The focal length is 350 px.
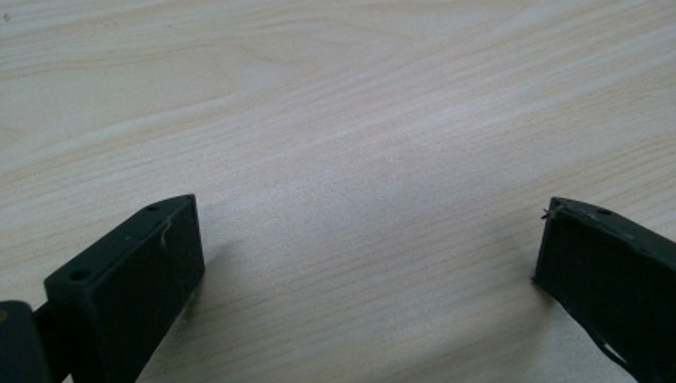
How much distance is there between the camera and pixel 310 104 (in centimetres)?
12.5

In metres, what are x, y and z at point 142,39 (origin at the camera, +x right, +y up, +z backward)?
(-0.079, 0.062, -0.140)

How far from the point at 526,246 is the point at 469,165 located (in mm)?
31

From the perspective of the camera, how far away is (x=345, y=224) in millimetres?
106

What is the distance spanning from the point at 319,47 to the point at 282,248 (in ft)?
0.27

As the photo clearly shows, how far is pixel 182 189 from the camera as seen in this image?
11.2 cm

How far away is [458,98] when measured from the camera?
12.6 centimetres

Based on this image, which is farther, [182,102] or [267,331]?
[182,102]

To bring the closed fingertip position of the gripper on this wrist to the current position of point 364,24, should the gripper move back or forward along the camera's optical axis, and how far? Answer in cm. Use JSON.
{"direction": "forward", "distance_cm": 2.9}

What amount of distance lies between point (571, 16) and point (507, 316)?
0.13 meters

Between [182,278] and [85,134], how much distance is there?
0.08m

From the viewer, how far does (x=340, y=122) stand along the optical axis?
122mm

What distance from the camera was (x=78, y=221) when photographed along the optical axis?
4.23 inches

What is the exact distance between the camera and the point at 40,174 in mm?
114

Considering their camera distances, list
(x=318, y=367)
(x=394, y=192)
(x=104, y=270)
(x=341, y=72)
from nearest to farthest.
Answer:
1. (x=104, y=270)
2. (x=318, y=367)
3. (x=394, y=192)
4. (x=341, y=72)

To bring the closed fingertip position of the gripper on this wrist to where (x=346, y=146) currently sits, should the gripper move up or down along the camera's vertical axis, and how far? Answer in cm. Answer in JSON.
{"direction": "up", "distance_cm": 2.3}

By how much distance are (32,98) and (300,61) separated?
100 millimetres

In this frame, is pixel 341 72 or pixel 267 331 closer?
pixel 267 331

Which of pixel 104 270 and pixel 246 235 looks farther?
pixel 246 235

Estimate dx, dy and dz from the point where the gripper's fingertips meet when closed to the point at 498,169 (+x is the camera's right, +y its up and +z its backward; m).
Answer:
(0.043, 0.015, 0.000)

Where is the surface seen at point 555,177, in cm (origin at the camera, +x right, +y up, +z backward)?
(7.1, 0.5, -11.2)

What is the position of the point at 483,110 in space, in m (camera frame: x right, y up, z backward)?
(0.052, 0.029, -0.123)

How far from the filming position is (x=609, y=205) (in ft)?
0.36

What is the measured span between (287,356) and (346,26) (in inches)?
4.87

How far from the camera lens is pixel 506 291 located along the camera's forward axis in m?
0.10

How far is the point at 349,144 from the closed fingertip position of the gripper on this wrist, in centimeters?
2.5

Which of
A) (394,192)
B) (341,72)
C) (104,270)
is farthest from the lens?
(341,72)
